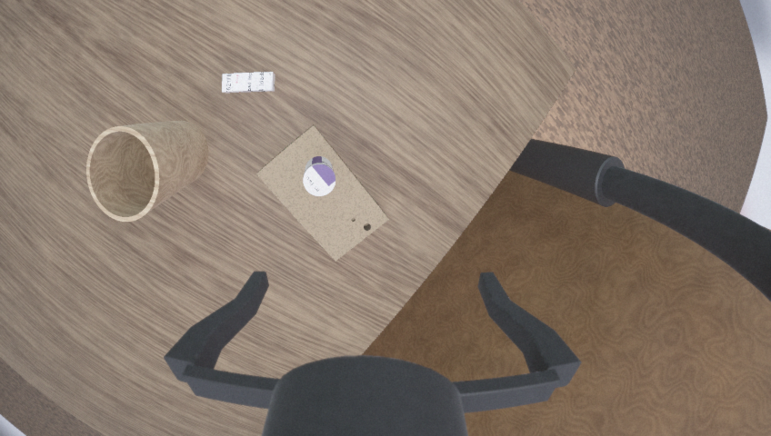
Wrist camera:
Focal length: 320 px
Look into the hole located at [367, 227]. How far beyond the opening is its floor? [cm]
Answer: 1.6
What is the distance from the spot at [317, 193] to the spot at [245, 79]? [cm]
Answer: 15.7
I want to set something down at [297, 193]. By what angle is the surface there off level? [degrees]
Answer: 0
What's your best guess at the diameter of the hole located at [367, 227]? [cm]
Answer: 0.9
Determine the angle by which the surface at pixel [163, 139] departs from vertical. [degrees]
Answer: 0
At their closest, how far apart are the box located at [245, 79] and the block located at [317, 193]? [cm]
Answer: 6.0
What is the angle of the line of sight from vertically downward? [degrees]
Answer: 22
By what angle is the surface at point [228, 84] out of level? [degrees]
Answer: 0
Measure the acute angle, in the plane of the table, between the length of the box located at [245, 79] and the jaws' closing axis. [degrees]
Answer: 3
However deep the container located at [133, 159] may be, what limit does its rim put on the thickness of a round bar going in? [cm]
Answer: 7.3
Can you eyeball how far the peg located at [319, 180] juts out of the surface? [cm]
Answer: 5.5
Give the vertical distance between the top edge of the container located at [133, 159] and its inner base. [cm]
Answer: 13.4
